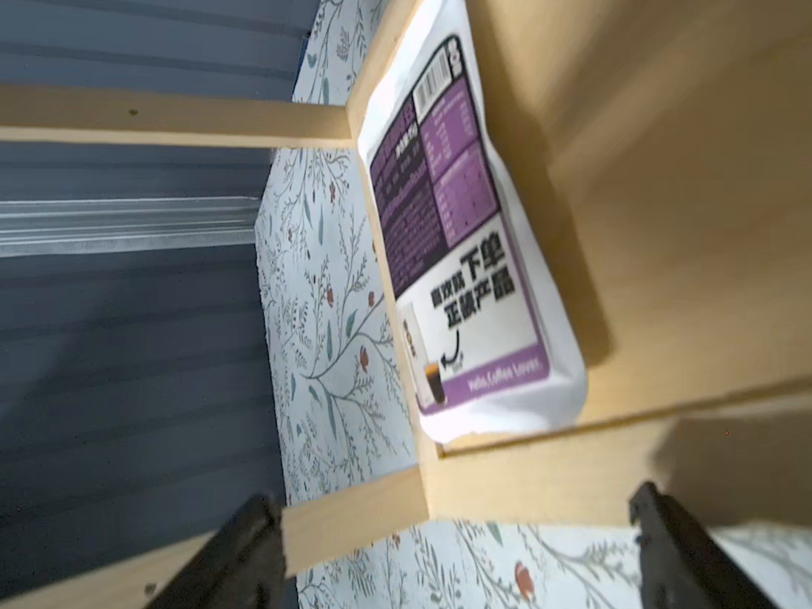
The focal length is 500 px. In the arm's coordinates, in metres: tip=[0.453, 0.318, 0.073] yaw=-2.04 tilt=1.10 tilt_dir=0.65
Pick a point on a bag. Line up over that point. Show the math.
Bag: at (494, 351)
Spot straight below the gripper: (611, 470)
Offset right in the image ≈ -0.033 m
Offset up in the image ≈ 0.019 m
Image right, in the arm's axes = (cos(yaw), sin(yaw)) = (cos(-2.04), sin(-2.04)) = (-0.452, -0.892)
Image up, in the arm's axes = (-sin(yaw), cos(yaw)) = (0.892, -0.452)
Move = offset right × image right + offset up × image up = -0.033 × (-0.452, -0.892) + 0.019 × (0.892, -0.452) = (0.032, 0.021) m
Target = tip + move = (0.453, 0.318) + (0.032, 0.021) = (0.485, 0.339) m
Distance to move = √(0.032² + 0.021²) = 0.038 m
Already lined up (within 0.02 m)? 0.038 ≥ 0.02, so no
